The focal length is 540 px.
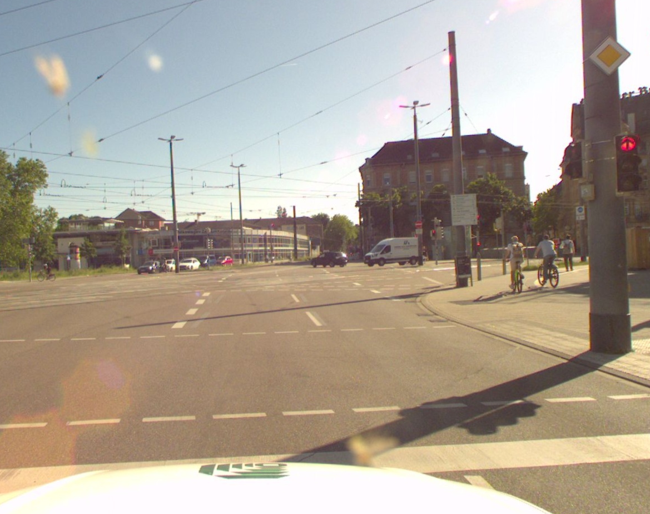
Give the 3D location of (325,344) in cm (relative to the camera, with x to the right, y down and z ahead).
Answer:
(-7, 152, 968)

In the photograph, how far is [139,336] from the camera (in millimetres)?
10619

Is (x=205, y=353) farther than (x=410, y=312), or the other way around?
(x=410, y=312)

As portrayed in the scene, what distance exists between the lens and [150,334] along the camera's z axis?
35.7 ft

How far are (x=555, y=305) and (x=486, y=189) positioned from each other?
67.1 metres

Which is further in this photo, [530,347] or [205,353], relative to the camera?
[530,347]

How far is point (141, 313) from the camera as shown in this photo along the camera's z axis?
1507cm

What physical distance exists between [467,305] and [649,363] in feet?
26.7

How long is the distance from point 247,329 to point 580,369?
20.8 feet

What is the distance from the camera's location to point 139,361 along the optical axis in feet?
25.5

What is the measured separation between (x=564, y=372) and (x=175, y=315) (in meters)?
9.88

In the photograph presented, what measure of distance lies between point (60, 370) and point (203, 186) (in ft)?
77.5

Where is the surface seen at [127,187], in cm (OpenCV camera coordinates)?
(-1062, -366, 2738)

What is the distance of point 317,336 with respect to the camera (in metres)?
10.5

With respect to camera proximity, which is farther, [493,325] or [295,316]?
[295,316]

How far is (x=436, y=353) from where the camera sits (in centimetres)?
877

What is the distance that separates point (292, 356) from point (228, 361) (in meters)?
1.07

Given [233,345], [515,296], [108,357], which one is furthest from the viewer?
[515,296]

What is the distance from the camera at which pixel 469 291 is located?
2025 cm

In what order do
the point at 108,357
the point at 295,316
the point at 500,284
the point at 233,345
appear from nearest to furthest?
1. the point at 108,357
2. the point at 233,345
3. the point at 295,316
4. the point at 500,284

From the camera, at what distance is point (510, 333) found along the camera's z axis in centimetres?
1090

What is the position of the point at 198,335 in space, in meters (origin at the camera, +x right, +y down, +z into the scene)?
(-2.61, 1.58, 10.69)

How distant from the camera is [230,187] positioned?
100ft
